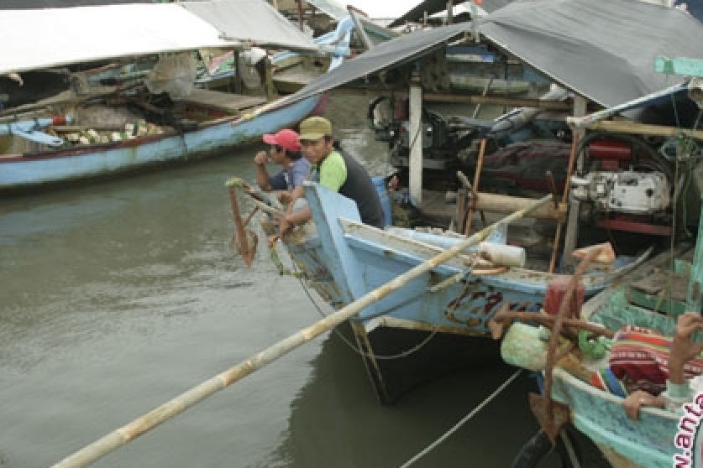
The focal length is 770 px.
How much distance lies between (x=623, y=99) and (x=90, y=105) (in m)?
10.1

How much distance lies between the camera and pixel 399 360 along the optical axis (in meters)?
5.95

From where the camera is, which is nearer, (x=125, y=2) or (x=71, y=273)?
(x=71, y=273)

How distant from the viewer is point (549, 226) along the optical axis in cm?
676

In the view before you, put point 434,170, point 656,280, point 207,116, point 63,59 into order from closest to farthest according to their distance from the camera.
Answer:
1. point 656,280
2. point 434,170
3. point 63,59
4. point 207,116

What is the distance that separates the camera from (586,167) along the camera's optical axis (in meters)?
6.02

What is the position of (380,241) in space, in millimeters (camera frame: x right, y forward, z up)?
(204, 5358, -48)

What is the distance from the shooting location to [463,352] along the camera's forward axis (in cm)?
614

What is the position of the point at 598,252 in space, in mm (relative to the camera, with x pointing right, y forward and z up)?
(1281, 4006, -93)

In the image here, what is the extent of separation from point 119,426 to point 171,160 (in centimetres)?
732

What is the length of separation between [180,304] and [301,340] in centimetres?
484

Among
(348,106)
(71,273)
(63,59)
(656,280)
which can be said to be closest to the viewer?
(656,280)

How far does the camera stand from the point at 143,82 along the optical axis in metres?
13.9

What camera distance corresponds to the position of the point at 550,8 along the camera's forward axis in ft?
25.2

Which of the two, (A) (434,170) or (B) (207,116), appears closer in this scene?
(A) (434,170)

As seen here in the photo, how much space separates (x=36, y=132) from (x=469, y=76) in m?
6.63

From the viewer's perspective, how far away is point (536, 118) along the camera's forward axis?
27.4ft

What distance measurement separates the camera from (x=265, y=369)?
6.88m

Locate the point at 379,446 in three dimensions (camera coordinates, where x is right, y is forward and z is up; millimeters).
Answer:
(207, 5802, -1583)

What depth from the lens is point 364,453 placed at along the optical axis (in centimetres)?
576

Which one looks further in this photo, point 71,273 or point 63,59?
point 63,59

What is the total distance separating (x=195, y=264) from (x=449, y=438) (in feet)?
15.2

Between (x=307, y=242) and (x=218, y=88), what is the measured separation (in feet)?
37.0
